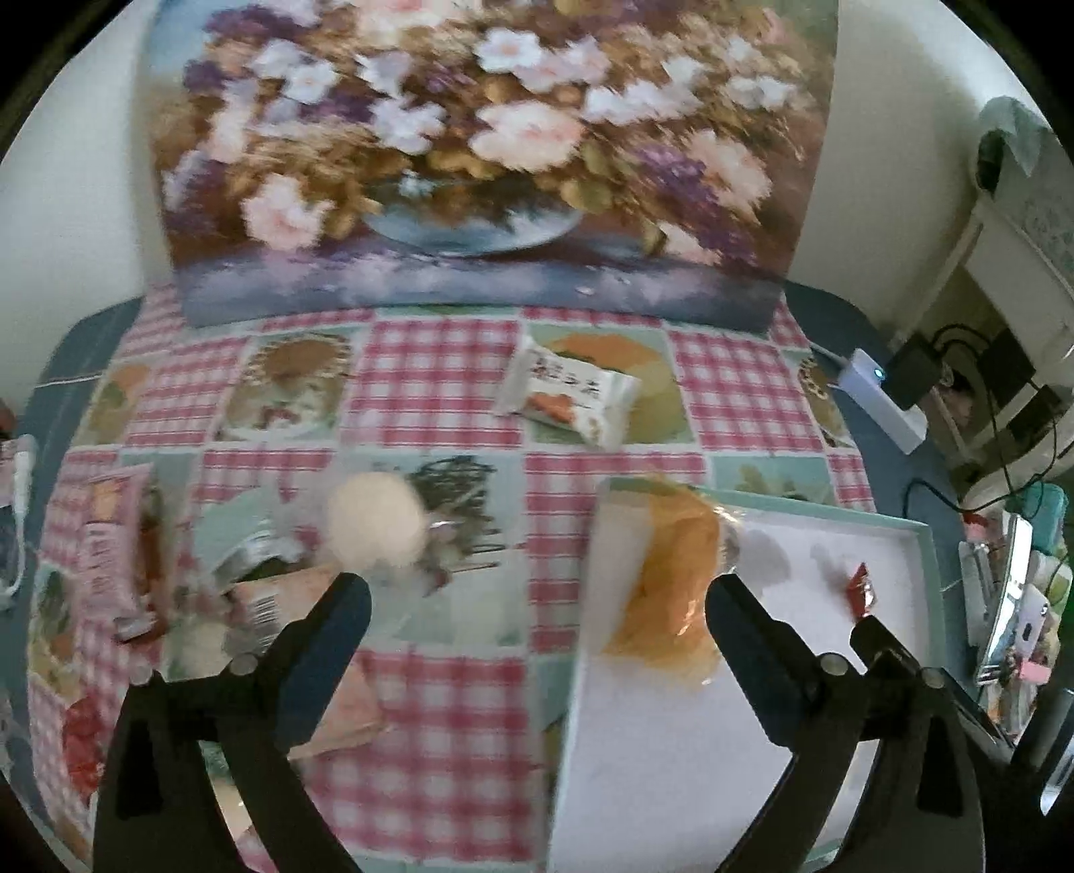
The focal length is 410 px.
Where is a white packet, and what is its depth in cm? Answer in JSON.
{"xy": [554, 389], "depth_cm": 26.1}
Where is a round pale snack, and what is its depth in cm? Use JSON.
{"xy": [378, 520], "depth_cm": 18.9}
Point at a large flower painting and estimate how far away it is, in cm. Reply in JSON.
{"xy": [624, 156], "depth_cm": 23.5}
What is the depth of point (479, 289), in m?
0.32
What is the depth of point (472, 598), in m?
0.21
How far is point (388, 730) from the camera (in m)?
0.17
